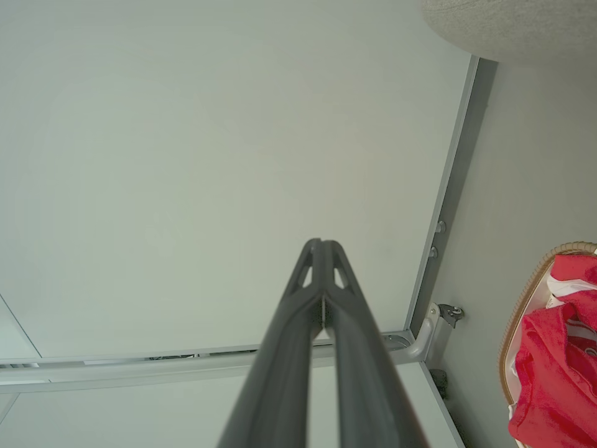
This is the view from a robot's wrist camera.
**Question:** the surface at column 383, row 132 further than 13 in from cam
**Answer:** yes

**Question:** How far into the scene is the surface at column 26, row 232, counting from the camera, in inches? Number only.
**Answer:** 29

**Question:** Tell me the distance from the viewpoint to the surface at column 429, row 167. Use inches. Number only.
**Answer:** 28

**Question:** please estimate depth for the surface at column 460, row 358
Use inches. Number only.
**Answer:** 32

